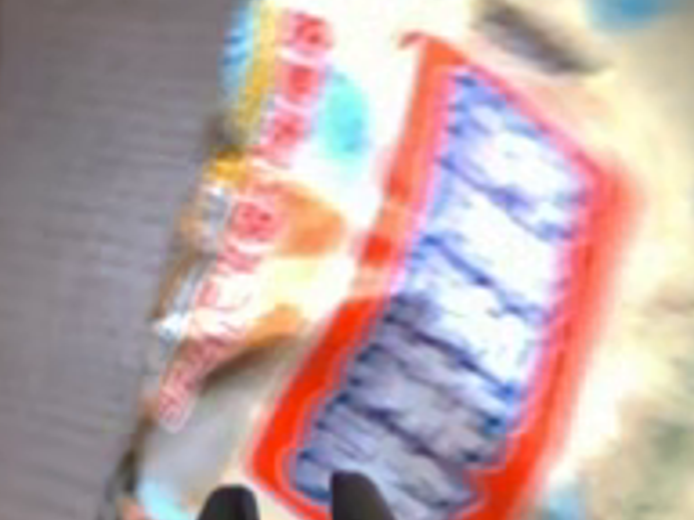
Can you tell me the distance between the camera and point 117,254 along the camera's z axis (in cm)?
23.7

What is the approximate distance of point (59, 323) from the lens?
24.7 centimetres

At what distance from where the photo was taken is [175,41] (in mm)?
216

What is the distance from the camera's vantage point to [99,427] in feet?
0.841

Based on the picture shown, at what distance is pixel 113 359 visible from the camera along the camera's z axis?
0.248 metres

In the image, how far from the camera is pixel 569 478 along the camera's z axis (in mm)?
183
